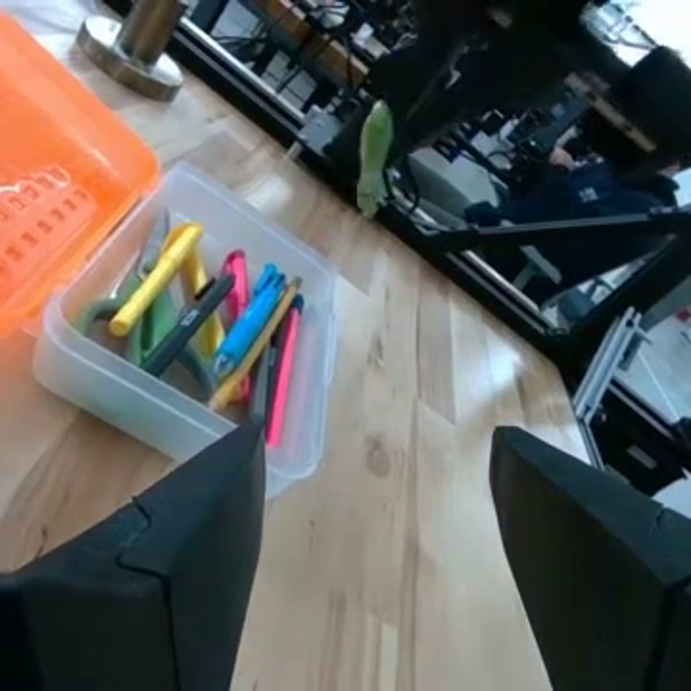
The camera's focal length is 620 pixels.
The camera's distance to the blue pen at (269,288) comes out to 15.3 in.
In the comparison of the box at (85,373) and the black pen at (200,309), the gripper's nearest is the box.
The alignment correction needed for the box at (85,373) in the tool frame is 4.2 in left and 1.4 in down.
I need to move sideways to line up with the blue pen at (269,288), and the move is 1.9 in left.
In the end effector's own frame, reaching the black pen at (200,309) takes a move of 3.1 in left, 1.4 in down and 8.7 in forward.
